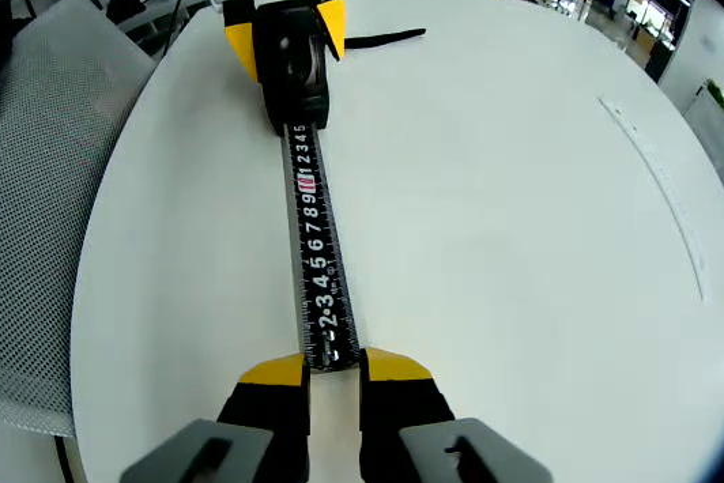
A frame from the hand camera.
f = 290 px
- the depth at the numbered blade, in cm? Just the number.
= 13.3
- 1 centimeter of clearance, enough for the numbered blade? (Y/N)
= N.
